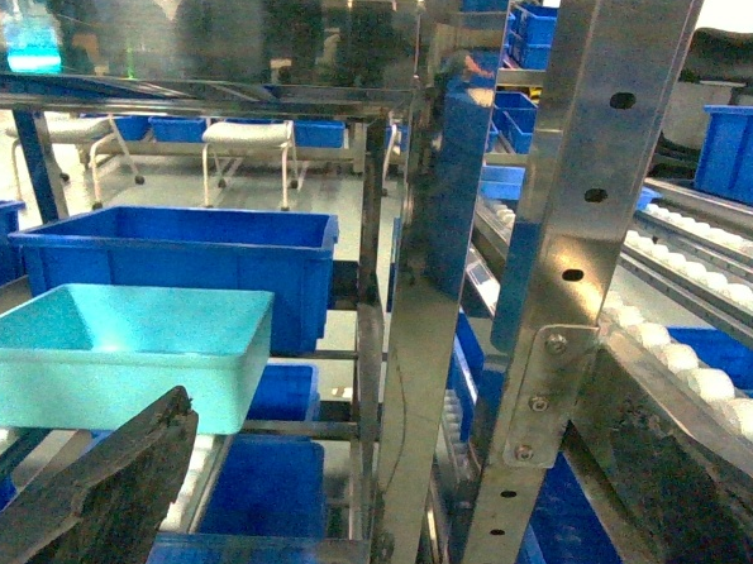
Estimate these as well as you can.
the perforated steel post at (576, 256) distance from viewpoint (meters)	0.29
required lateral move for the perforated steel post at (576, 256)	right
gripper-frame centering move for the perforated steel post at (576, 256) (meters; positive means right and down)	(0.11, 0.06)
